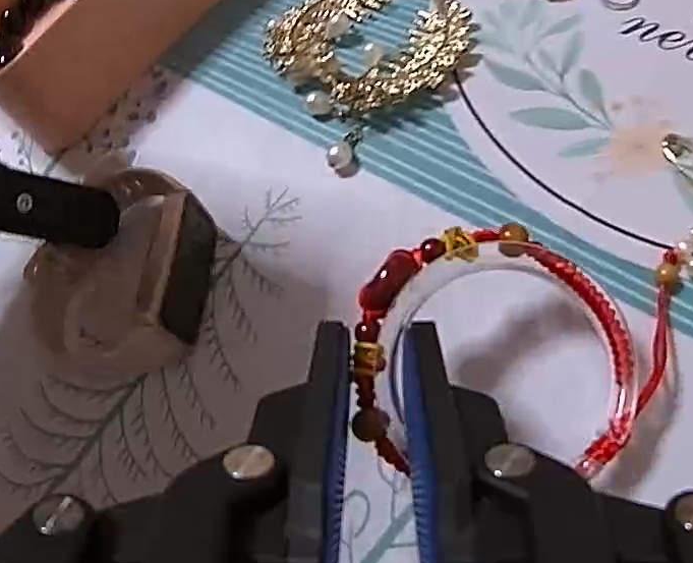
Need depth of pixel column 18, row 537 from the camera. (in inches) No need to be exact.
3 in.

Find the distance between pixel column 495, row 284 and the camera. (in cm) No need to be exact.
16 cm.

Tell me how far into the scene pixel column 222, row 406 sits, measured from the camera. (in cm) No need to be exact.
17 cm.

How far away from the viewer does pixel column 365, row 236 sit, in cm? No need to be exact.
18 cm.

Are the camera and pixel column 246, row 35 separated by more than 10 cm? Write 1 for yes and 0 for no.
1

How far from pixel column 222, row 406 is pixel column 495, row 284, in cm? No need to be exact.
8 cm.

